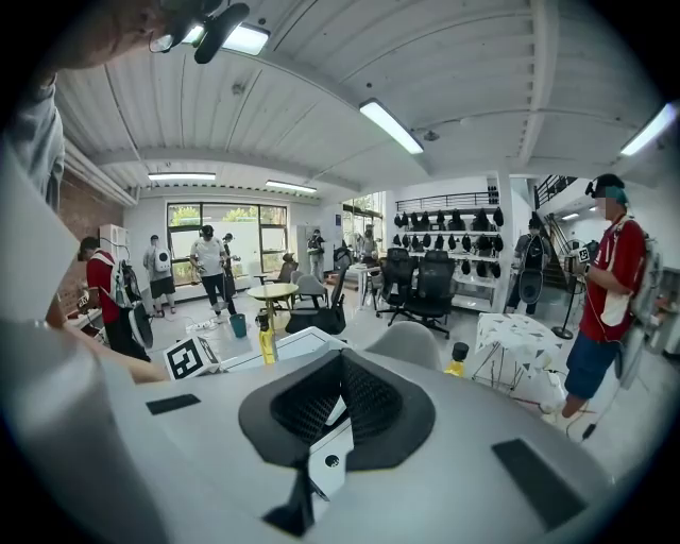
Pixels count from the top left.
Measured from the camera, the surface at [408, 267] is 2.07 m away.
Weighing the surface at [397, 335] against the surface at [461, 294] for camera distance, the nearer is the surface at [397, 335].
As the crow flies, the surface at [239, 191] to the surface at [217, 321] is 3.45 m.
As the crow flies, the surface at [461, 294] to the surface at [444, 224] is 1.55 m.
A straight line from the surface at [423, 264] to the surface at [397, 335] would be 1.72 m long.
